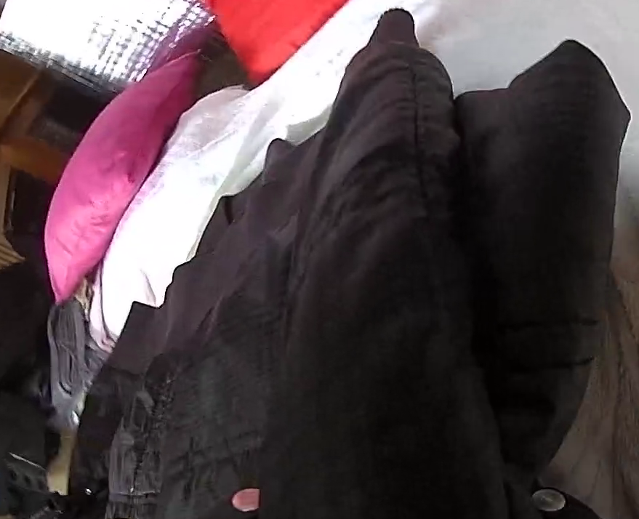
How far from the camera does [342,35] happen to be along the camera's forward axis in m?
0.435

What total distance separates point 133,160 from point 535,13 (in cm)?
54.3

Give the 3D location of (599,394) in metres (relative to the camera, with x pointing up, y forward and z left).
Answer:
(-0.041, 0.113, -0.085)

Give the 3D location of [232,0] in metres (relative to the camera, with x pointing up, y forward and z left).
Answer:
(0.438, 0.658, 0.163)

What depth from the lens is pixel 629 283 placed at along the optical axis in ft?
0.391

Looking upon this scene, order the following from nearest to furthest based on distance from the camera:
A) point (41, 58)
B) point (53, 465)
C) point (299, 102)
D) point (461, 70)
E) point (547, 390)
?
point (547, 390)
point (461, 70)
point (299, 102)
point (53, 465)
point (41, 58)

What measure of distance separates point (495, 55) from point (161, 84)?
660 mm

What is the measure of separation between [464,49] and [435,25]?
59mm

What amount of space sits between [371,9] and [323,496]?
45.4 cm

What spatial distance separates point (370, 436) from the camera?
7.5 centimetres

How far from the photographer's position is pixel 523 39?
0.207 meters

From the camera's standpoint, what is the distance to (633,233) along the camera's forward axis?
0.124 meters

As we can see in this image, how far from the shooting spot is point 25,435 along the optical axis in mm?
696

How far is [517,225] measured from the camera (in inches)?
4.05

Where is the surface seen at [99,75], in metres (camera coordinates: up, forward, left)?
(0.454, 0.943, 0.554)

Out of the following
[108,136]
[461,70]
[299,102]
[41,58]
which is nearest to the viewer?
[461,70]

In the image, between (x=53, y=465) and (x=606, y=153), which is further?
(x=53, y=465)

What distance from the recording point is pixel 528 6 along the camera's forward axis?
215 millimetres

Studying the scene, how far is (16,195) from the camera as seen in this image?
3.143 ft

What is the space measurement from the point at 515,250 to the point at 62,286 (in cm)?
86.7

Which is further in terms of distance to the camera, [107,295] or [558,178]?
[107,295]

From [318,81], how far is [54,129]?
865 millimetres

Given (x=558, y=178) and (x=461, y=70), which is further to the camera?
(x=461, y=70)
